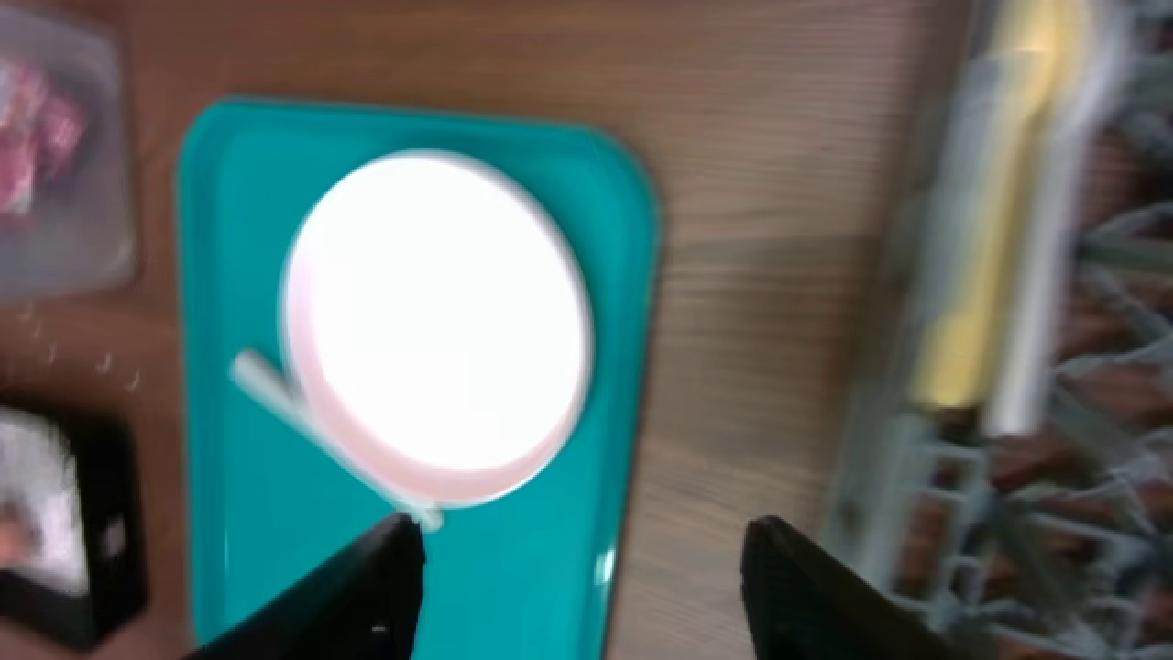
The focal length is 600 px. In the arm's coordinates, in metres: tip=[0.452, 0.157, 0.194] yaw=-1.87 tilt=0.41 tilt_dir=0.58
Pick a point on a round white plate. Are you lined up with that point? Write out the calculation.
Round white plate: pixel (437, 310)
Where the gripper would land: (717, 332)
Offset right in the image ≈ -0.150 m
Offset up in the image ≈ 0.004 m
Image right, in the arm's axes = (cos(yaw), sin(yaw)) = (cos(-1.87), sin(-1.87)) = (-0.295, -0.956)
Image up, in the arm's axes = (-sin(yaw), cos(yaw)) = (0.956, -0.295)
Move = offset right × image right + offset up × image up = -0.150 × (-0.295, -0.956) + 0.004 × (0.956, -0.295) = (0.048, 0.142) m
Target = tip + move = (0.452, 0.157) + (0.048, 0.142) = (0.500, 0.299) m
Length of the move = √(0.048² + 0.142²) = 0.150 m
Lined up (within 0.02 m)? 0.150 ≥ 0.02, so no
